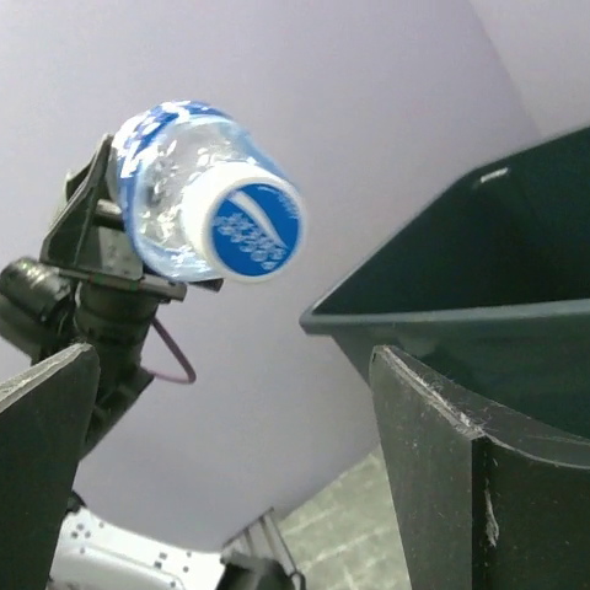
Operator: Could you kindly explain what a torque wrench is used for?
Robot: A torque wrench is used to tighten bolts or nuts to a specific torque.
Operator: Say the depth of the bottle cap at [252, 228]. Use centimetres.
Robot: approximately 13.4 cm
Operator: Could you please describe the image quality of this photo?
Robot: Slightly soft and grainy
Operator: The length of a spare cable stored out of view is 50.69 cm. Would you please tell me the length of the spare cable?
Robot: 50.69 cm
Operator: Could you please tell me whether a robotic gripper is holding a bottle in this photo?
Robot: Yes, a robotic gripper is holding a bottle.
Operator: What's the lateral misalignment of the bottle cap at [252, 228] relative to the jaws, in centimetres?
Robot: 0.5 cm right
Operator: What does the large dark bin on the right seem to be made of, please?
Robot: Plastic
